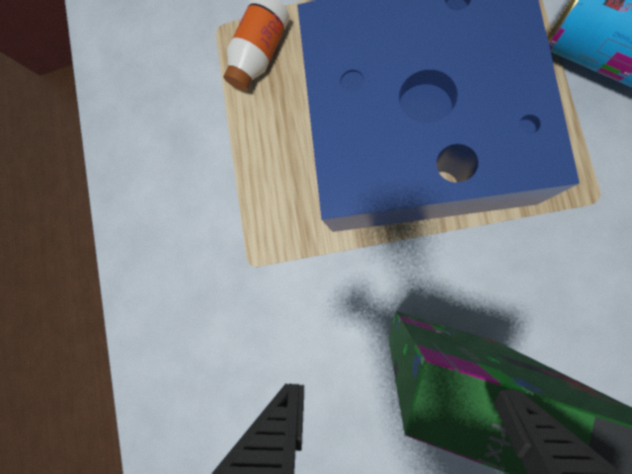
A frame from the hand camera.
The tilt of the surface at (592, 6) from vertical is 57 deg.
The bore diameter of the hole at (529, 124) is 1.7 cm.
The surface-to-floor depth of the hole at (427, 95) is 2.4 cm.
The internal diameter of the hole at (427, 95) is 5.0 cm.
